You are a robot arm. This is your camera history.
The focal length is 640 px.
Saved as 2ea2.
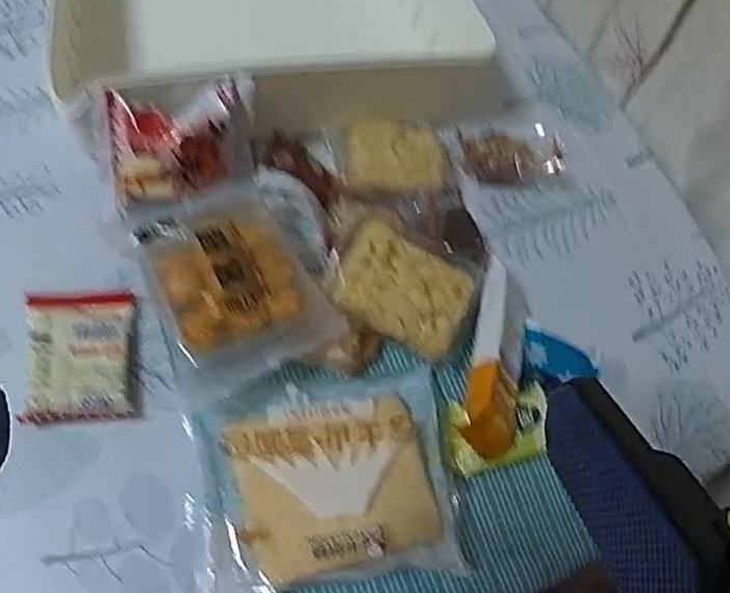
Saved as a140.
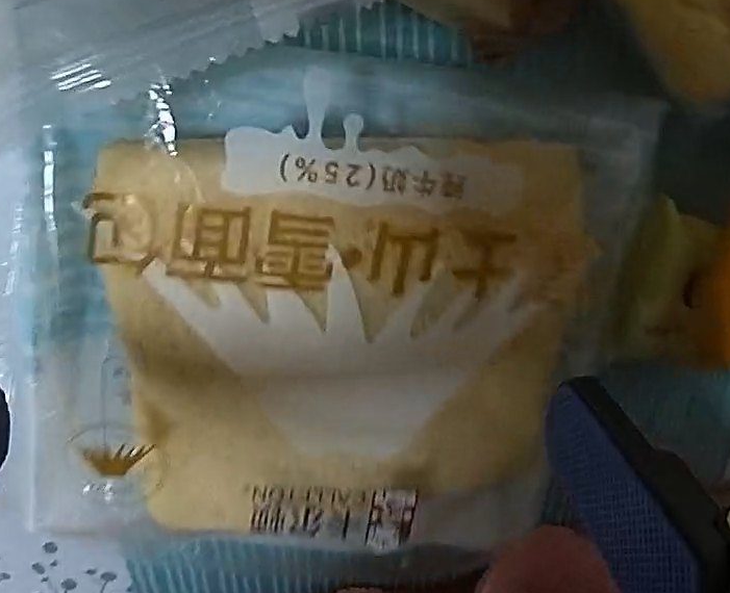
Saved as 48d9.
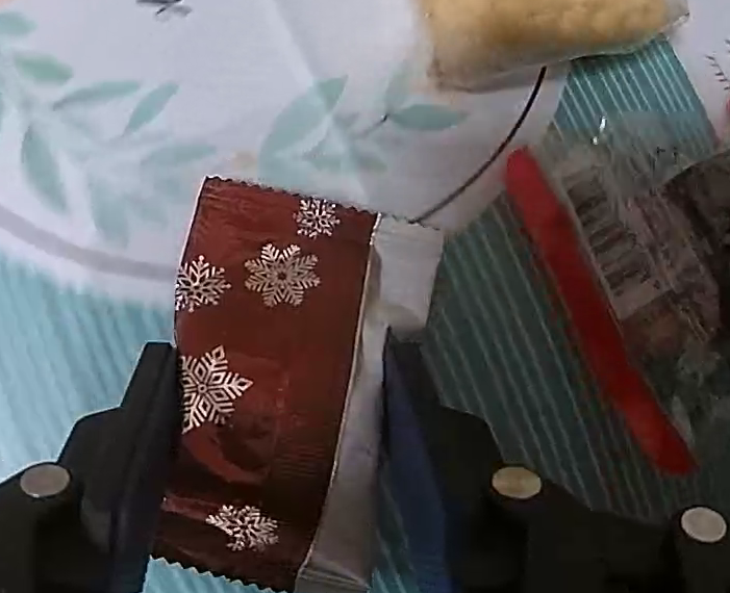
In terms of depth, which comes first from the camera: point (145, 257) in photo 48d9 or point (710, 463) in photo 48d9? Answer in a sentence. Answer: Of point (145, 257) in photo 48d9 and point (710, 463) in photo 48d9, the lower depth value goes to point (145, 257) in photo 48d9.
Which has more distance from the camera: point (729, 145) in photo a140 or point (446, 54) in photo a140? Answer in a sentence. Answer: Of point (446, 54) in photo a140 and point (729, 145) in photo a140, the one sitting further away is point (729, 145) in photo a140.
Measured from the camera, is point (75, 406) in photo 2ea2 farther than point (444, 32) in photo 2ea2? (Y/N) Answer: N.
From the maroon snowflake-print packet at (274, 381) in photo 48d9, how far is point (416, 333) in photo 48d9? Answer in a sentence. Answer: From the maroon snowflake-print packet at (274, 381) in photo 48d9 to point (416, 333) in photo 48d9 it is 3.0 centimetres.
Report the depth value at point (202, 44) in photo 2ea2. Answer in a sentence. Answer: Point (202, 44) in photo 2ea2 has a depth from the camera of 51.7 centimetres.
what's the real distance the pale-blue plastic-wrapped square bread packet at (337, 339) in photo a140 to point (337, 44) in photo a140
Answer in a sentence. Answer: The pale-blue plastic-wrapped square bread packet at (337, 339) in photo a140 and point (337, 44) in photo a140 are 6.8 centimetres apart.
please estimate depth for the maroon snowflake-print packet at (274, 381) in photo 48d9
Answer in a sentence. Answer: Seen from the camera, the maroon snowflake-print packet at (274, 381) in photo 48d9 lies at a depth of 11.4 centimetres.
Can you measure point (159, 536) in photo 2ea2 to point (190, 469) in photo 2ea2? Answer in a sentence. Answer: Point (190, 469) in photo 2ea2 lies at a distance from point (159, 536) in photo 2ea2 of about 4.5 centimetres.
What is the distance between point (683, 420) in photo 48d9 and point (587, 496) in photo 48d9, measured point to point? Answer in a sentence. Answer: Taking depth into account, point (683, 420) in photo 48d9 and point (587, 496) in photo 48d9 are 2.9 centimetres apart.
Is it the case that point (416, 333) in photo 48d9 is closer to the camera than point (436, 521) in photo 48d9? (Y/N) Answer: N.
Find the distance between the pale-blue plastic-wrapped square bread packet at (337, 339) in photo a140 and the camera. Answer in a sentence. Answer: From where the picture was taken, the pale-blue plastic-wrapped square bread packet at (337, 339) in photo a140 is about 15.1 centimetres away.
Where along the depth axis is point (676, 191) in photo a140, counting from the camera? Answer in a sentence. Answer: The camera sees point (676, 191) in photo a140 at a depth of 18.3 centimetres.
